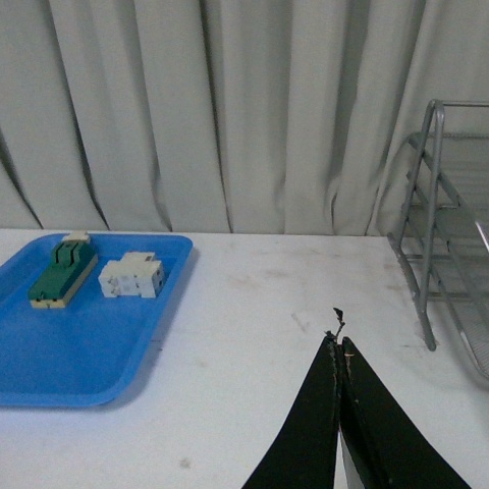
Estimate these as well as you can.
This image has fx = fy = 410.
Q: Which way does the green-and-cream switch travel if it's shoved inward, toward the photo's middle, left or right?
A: Right
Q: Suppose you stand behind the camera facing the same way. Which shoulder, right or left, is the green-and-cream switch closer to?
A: Left
